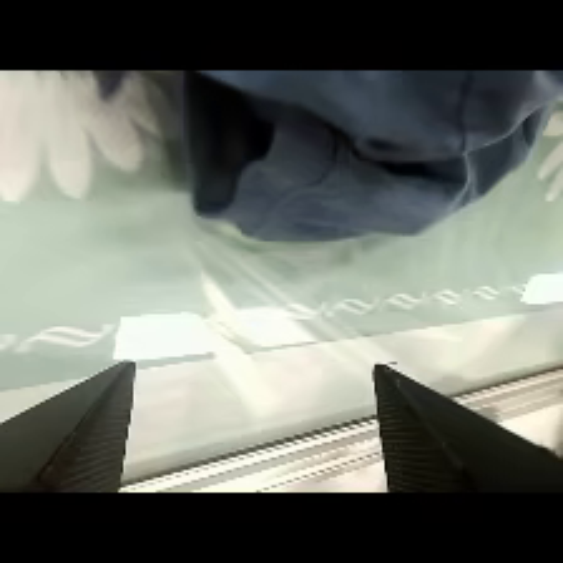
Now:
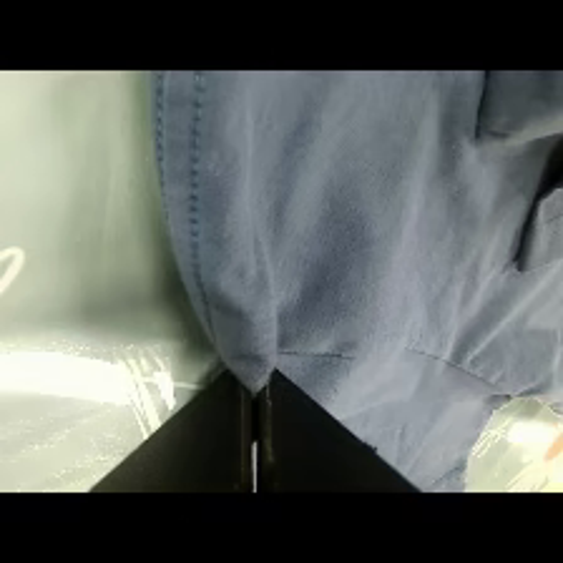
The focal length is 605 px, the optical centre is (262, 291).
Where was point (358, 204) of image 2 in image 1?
out of view
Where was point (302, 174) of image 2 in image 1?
out of view
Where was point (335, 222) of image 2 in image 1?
out of view
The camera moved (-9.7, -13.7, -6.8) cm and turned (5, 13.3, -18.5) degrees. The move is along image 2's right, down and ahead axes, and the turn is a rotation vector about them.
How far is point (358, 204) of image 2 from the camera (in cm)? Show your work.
Match in image 1: out of view, so can't triangulate
Estimated depth ≈ 16.5 cm
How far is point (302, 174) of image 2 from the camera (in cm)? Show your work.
Match in image 1: out of view, so can't triangulate
Estimated depth ≈ 15.0 cm
